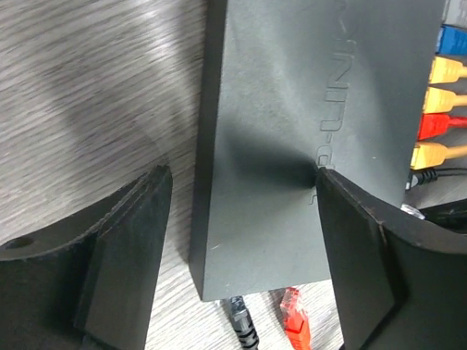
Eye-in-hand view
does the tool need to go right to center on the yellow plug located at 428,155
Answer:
Yes
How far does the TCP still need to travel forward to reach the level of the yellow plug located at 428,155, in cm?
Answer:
2.6 cm
